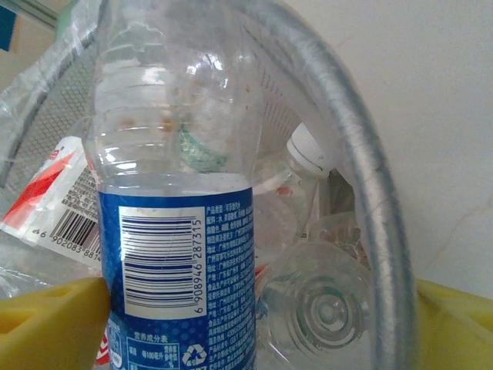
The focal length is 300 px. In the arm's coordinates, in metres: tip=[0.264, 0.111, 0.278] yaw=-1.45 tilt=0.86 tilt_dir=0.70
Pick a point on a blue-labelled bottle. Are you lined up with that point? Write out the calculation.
Blue-labelled bottle: at (180, 254)
Where the gripper would land, going straight down: (256, 291)
Gap right in the image ≈ -0.012 m
Gap up in the image ≈ 0.011 m
Image right, in the arm's axes = (cos(yaw), sin(yaw)) = (cos(-1.45), sin(-1.45)) = (0.121, -0.993)
Image up, in the arm's axes = (-sin(yaw), cos(yaw)) = (0.993, 0.121)
Move = gap right × image right + gap up × image up = -0.012 × (0.121, -0.993) + 0.011 × (0.993, 0.121) = (0.009, 0.013) m
Goal = tip + move = (0.264, 0.111) + (0.009, 0.013) = (0.273, 0.124) m
Length of the move = √(0.009² + 0.013²) = 0.016 m
Lined up (within 0.02 m)? 0.016 < 0.02, so yes
